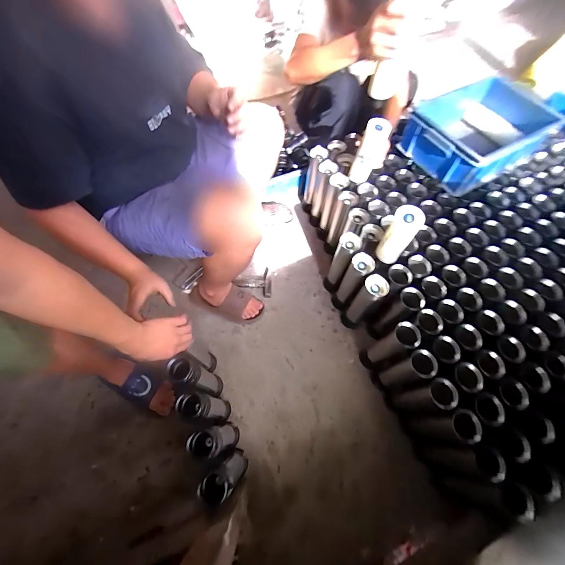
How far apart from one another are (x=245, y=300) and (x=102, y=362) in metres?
0.455

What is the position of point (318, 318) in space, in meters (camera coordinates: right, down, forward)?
(0.134, 0.134, 1.038)

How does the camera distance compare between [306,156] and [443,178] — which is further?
[306,156]

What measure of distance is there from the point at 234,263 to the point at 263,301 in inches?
14.31

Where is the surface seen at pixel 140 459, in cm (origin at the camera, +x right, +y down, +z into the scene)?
(-42.4, 52.7, 83.5)

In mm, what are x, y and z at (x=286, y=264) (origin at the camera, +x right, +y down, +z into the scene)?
(15, -73, 1153)

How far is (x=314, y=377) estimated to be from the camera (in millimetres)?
953

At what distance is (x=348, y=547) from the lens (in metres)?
0.732

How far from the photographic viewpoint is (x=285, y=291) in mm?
1083

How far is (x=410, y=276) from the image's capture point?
780 millimetres

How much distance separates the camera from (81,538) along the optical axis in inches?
28.59

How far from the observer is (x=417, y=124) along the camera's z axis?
3.086 feet

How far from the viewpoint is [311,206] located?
1255 mm

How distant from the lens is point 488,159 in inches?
31.87

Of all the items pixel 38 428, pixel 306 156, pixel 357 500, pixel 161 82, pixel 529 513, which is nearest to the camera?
pixel 529 513

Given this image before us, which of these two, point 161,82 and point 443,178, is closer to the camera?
point 161,82

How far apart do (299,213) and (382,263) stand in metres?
0.550

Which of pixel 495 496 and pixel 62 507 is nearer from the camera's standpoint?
pixel 495 496

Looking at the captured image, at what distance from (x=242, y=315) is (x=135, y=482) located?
0.576 m

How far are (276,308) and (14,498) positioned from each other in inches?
36.65

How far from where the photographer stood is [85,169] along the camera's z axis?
0.515 metres

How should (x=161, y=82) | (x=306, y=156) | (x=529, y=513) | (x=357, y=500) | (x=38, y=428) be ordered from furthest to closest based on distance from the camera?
1. (x=306, y=156)
2. (x=38, y=428)
3. (x=357, y=500)
4. (x=161, y=82)
5. (x=529, y=513)

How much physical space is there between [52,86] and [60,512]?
39.96 inches
